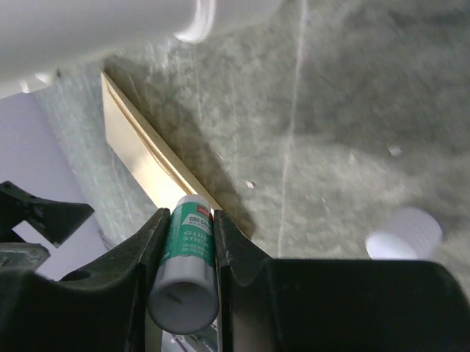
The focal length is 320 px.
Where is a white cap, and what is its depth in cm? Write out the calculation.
Location: (407, 237)
Edge pixels: (371, 233), (442, 233)
Span in the image = 442 - 371 = 71 px
Real span ≈ 2.7 cm
Depth = focal length * real span / span in the image = 320 * 2.7 / 71 = 12.2 cm
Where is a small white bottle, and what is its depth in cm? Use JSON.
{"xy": [182, 304], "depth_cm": 9.0}
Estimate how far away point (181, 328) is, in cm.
9.1
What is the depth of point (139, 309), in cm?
7.8
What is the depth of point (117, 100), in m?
0.316
